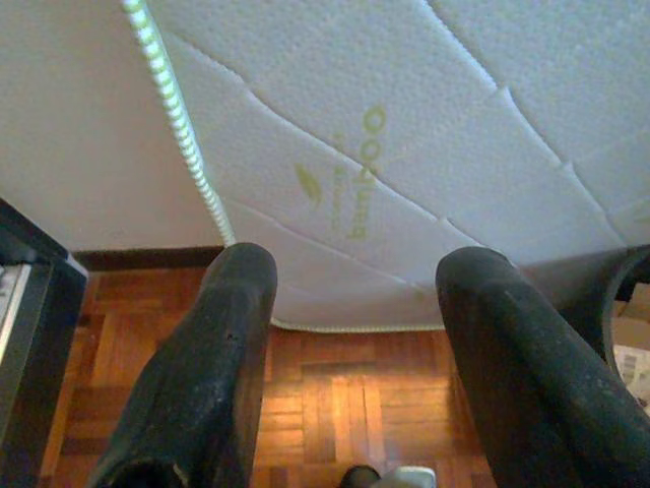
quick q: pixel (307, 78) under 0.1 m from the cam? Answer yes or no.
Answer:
No
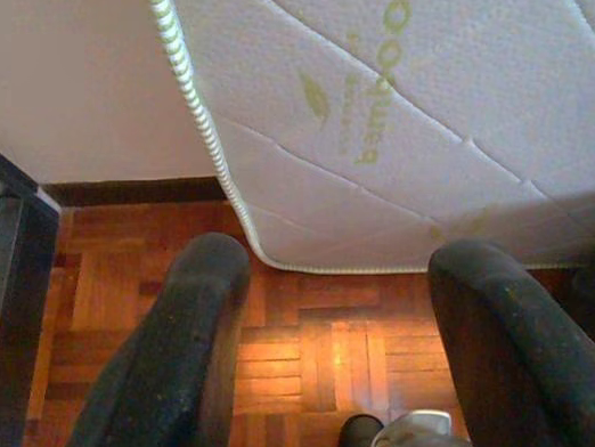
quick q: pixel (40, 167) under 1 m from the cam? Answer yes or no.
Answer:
Yes
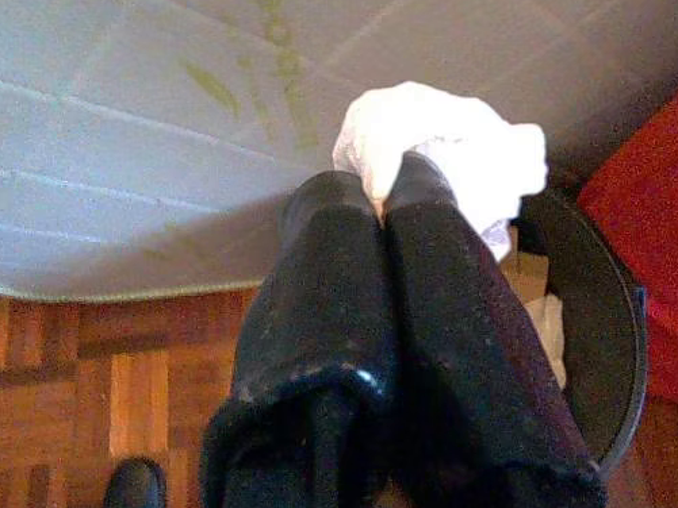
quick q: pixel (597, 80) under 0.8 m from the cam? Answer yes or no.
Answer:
Yes
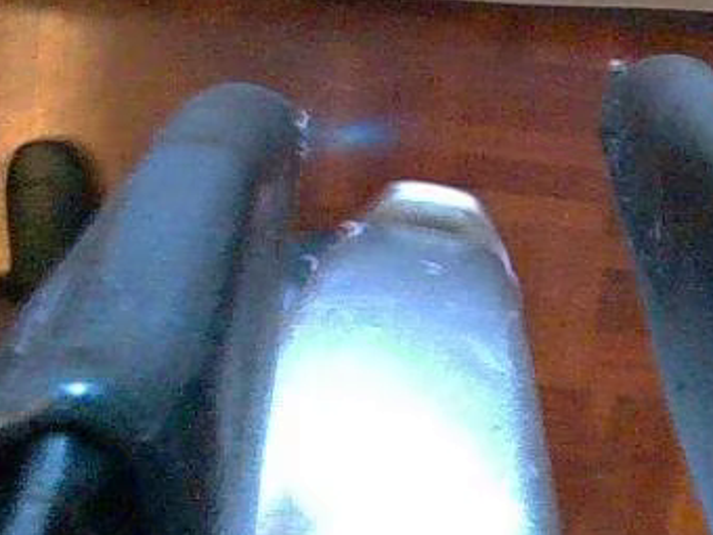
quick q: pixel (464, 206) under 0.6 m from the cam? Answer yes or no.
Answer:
Yes
